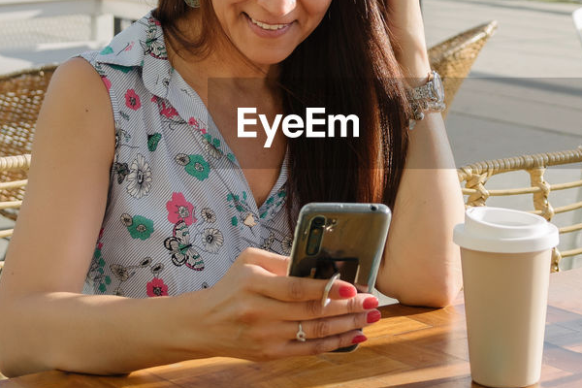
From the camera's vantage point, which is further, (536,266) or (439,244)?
(439,244)

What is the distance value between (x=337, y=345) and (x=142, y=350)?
17cm

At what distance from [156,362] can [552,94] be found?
4593 mm

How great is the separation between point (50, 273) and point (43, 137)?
5.6 inches

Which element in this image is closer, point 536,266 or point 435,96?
point 536,266

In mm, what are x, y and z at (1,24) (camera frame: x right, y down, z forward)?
(-1574, -925, 7304)

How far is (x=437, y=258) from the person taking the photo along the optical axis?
143 cm

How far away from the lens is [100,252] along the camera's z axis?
1438mm

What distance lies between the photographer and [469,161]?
172 inches

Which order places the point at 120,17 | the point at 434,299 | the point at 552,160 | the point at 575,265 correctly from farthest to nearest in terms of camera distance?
the point at 120,17 > the point at 575,265 > the point at 552,160 > the point at 434,299

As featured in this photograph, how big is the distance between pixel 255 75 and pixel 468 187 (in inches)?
18.0

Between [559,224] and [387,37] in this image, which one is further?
[559,224]

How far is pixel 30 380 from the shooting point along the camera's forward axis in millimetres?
1220

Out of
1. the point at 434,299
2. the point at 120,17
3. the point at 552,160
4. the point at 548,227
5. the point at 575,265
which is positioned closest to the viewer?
the point at 548,227

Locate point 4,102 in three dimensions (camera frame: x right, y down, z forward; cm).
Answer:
(-61, -20, 289)

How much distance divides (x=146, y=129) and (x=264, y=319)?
363 millimetres

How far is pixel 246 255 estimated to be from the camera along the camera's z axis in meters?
1.17

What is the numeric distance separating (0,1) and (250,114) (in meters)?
2.76

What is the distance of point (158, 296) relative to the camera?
1.37 meters

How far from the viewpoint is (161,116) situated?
145cm

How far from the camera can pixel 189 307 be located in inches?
46.5

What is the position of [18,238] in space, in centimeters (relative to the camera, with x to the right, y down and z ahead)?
(-26, 4, 132)

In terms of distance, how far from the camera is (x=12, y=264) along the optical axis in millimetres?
1323
